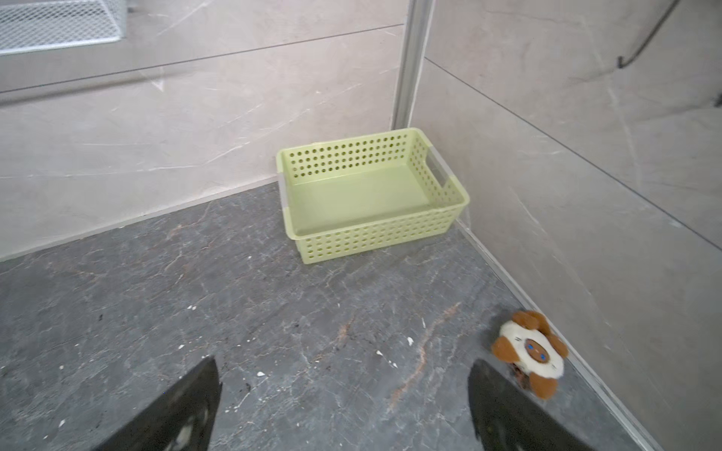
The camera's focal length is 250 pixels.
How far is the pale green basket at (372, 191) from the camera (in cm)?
48.4
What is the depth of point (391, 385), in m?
0.327
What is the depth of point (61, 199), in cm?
43.7
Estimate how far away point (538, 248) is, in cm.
40.2
